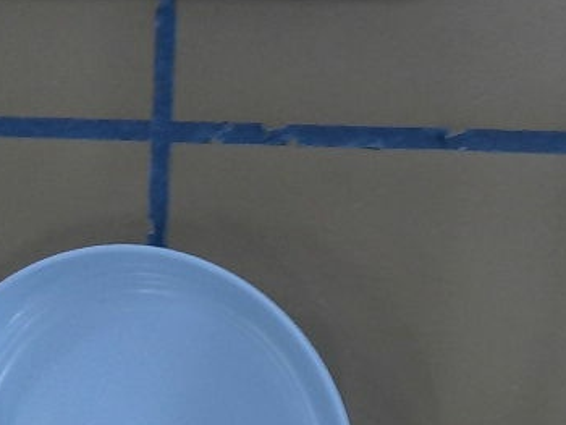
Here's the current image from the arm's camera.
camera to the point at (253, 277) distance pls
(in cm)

32.8cm

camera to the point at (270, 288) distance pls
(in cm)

32.6cm

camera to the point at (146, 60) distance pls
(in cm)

34.7cm

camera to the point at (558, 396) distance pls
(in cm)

29.5cm

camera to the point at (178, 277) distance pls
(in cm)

32.2cm

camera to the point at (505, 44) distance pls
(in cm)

31.0cm

